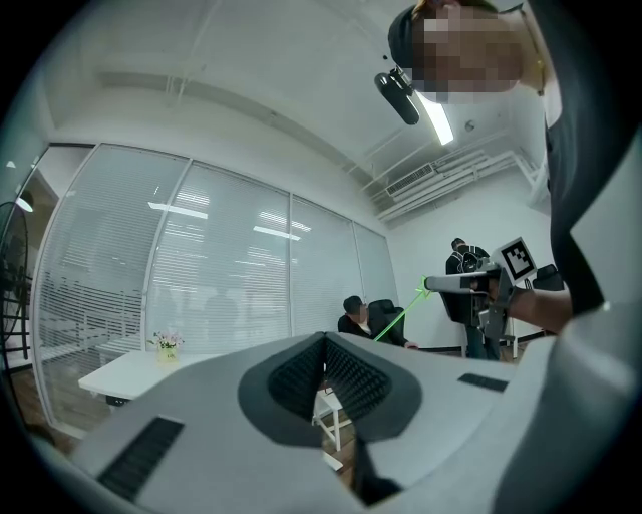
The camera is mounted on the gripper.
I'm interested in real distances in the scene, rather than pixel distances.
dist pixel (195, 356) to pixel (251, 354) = 45 inches
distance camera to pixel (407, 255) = 105 inches
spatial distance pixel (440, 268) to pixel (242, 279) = 114 inches
